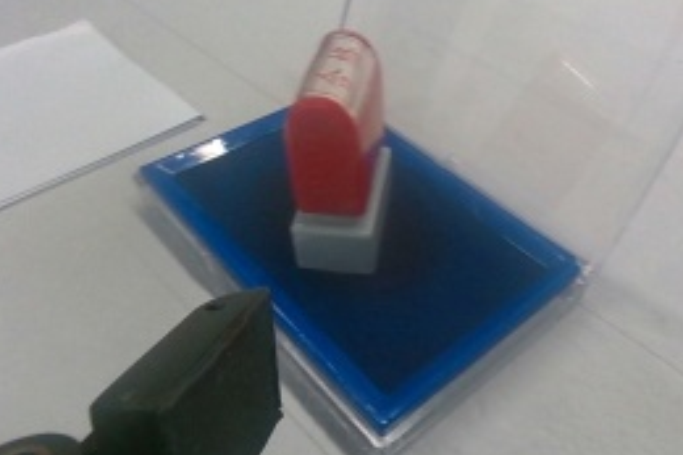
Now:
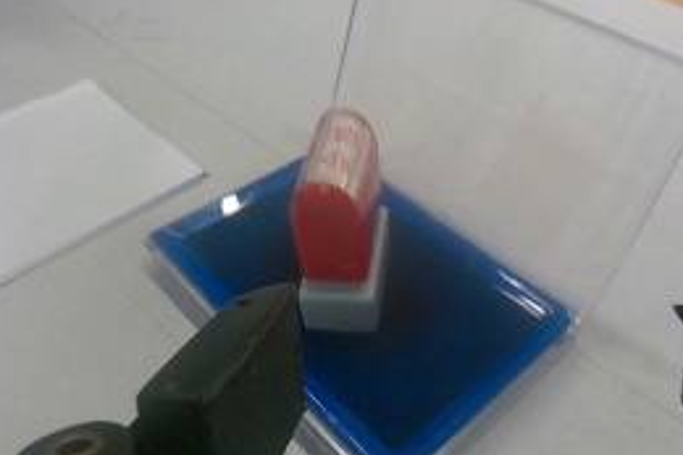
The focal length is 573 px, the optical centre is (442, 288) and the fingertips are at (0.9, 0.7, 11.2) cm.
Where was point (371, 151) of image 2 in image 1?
[375, 77]
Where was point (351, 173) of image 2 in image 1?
[352, 93]
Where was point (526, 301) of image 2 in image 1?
[532, 251]
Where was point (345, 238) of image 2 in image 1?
[344, 165]
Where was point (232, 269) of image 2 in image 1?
[224, 207]
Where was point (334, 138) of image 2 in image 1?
[336, 57]
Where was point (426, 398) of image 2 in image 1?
[424, 342]
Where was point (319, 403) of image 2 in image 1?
[310, 344]
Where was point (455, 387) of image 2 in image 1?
[455, 333]
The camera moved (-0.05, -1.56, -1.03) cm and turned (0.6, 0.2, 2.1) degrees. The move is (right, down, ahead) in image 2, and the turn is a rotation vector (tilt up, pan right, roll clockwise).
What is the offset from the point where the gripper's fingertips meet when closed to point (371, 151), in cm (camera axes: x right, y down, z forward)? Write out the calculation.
Same point in image 1: (375, 77)
Lens distortion: small
With the camera's turn undone = (375, 77) rotated by (-0.6, -0.2, -2.1) degrees = (366, 86)
Shift in y = 86 − 151 = -65 px
Pixels from centre = 86 − 288 = -202 px
Depth = (focal length × move down − pixels from centre × move ahead) / shift = (573 × (-1.56) − (-202) × (-1.03)) / (-65) = (-893.88 − 208.06) / (-65) = -1101.94 / (-65) = 17.0 cm
Right of the camera = (x − centre x) × depth / focal length = (371 − 442) × 17.0 / 573 = -2.1 cm
Down from the camera = (y − centre y) × depth / focal length = (151 − 288) × 17.0 / 573 = -4.1 cm
From the fingertips = (right, down, depth) − fingertips = (-2.1, -4.1, 17.0) − (0.9, 0.7, 11.2) = (-3.0, -4.8, 5.8) cm
Between the fingers? no
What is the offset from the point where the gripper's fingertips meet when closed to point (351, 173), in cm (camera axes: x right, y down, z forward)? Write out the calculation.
Same point in image 1: (352, 93)
Lens distortion: small
With the camera's turn undone = (352, 93) rotated by (-0.6, -0.2, -2.1) degrees = (343, 103)
Shift in y = 103 − 173 = -70 px
Pixels from centre = 103 − 288 = -185 px
Depth = (focal length × move down − pixels from centre × move ahead) / shift = (573 × (-1.56) − (-185) × (-1.03)) / (-70) = (-893.88 − 190.55) / (-70) = -1084.43 / (-70) = 15.5 cm
Right of the camera = (x − centre x) × depth / focal length = (351 − 442) × 15.5 / 573 = -2.5 cm
Down from the camera = (y − centre y) × depth / focal length = (173 − 288) × 15.5 / 573 = -3.1 cm
From the fingertips = (right, down, depth) − fingertips = (-2.5, -3.1, 15.5) − (0.9, 0.7, 11.2) = (-3.4, -3.8, 4.3) cm
Between the fingers? no
